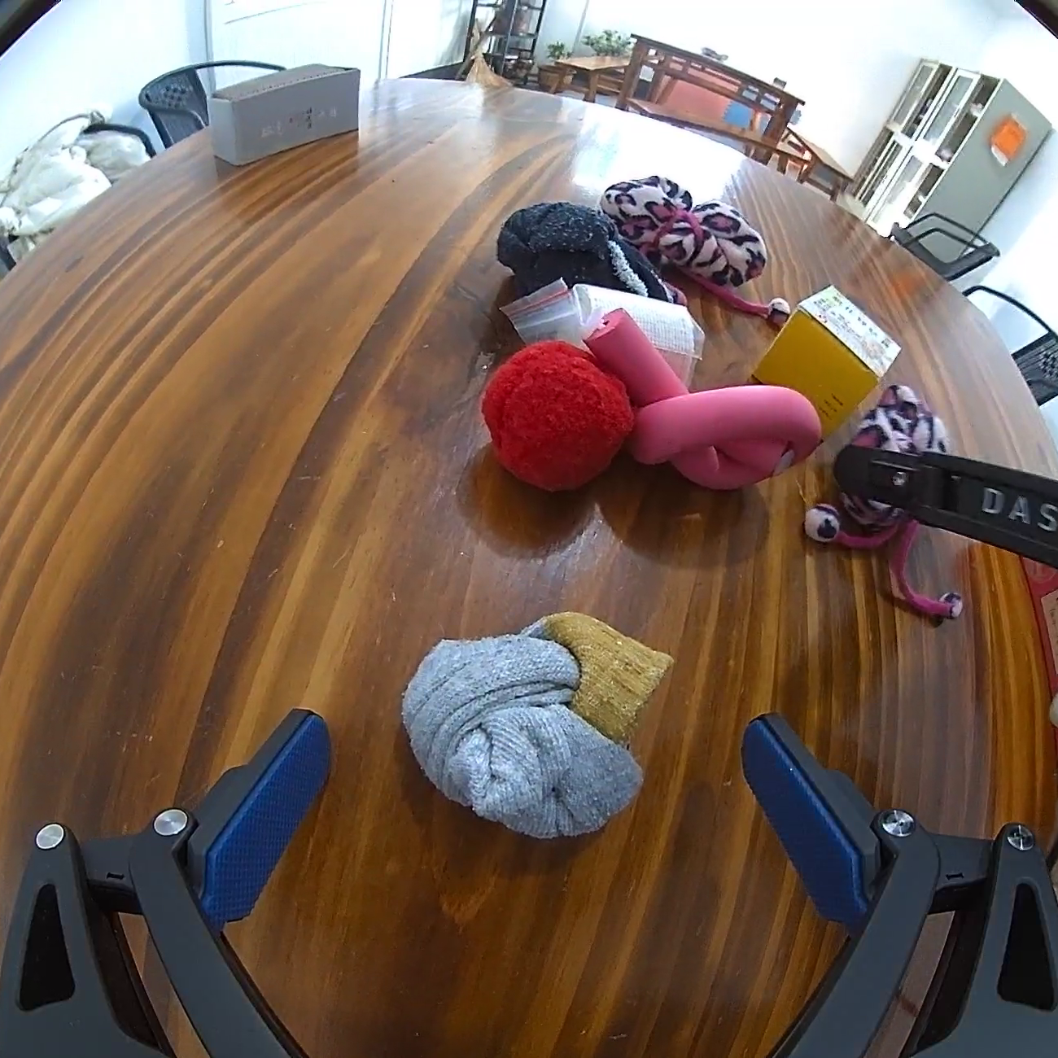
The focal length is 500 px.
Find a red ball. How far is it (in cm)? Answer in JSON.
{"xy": [557, 417], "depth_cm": 12.0}
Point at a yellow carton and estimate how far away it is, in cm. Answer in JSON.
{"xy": [828, 351], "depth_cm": 15.9}
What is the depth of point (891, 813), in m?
0.065
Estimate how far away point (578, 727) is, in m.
0.092
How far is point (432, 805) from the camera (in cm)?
11.1
